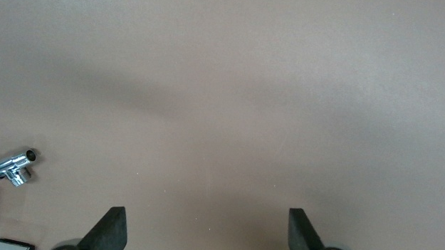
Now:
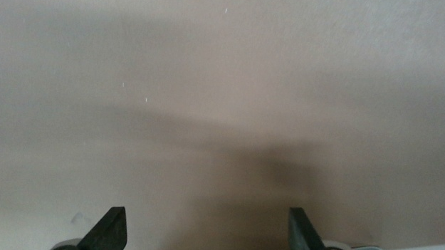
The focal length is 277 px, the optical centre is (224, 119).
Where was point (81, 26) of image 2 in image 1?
[178, 182]
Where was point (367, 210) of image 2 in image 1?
out of view
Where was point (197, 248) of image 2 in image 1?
out of view
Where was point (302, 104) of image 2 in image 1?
hidden
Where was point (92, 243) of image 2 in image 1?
on the gripper
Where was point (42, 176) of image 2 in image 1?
out of view
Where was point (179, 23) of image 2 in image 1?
[244, 188]
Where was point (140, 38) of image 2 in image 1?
[216, 193]
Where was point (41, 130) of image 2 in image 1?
hidden
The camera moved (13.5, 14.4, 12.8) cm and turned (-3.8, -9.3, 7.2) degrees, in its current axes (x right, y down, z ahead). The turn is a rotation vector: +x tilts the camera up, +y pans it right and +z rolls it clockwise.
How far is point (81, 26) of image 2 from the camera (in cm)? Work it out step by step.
In image 1: (178, 182)
Lens distortion: small
Without the rotation = (178, 182) rotated by (3.8, 9.3, -7.2) degrees = (230, 165)
Parallax in x = 230 - 81 = 149 px
Pixels from centre = 230 - 224 = 6 px
Depth = (focal length × move right - pixels from centre × move ahead) / parallax = (277 × 13.5 - 6 × 12.8) / 149 = (3739.5 - 76.8) / 149 = 3662.7 / 149 = 24.6 cm
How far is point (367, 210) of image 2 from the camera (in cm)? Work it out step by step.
In image 1: out of view, so can't triangulate
Estimated depth ≈ 29.4 cm
